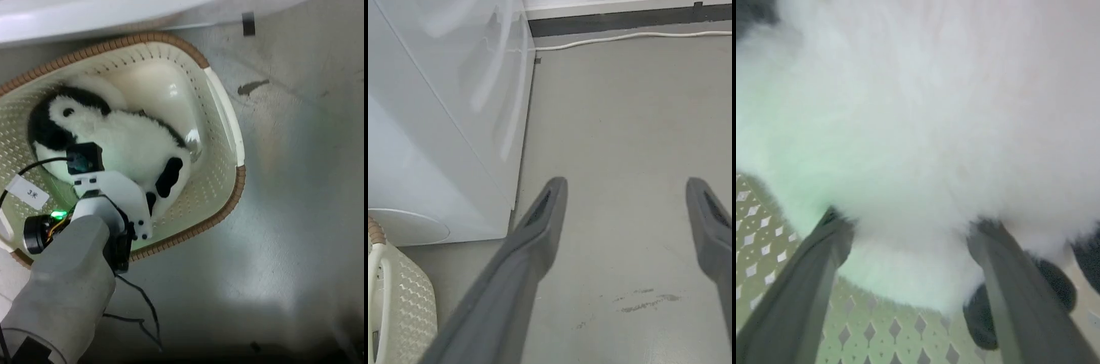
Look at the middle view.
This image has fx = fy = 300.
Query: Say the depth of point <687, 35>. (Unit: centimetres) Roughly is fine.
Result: 63 cm
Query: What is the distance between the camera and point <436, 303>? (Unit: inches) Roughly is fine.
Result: 17 in
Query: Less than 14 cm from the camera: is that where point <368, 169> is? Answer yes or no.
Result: no
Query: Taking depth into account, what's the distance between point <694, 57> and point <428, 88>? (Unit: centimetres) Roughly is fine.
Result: 56 cm
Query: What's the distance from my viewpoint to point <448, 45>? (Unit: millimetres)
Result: 320 mm
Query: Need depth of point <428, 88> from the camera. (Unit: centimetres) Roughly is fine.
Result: 28 cm
